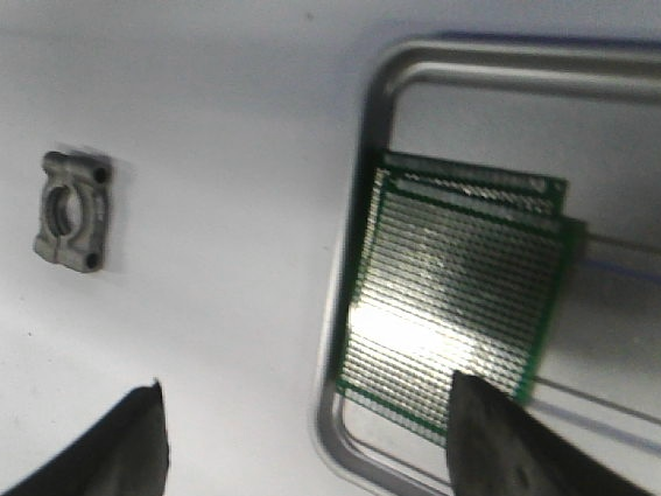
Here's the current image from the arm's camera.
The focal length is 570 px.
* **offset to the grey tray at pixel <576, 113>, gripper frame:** 2.9 inches to the right, then 2.1 inches up, then 2.6 inches forward.
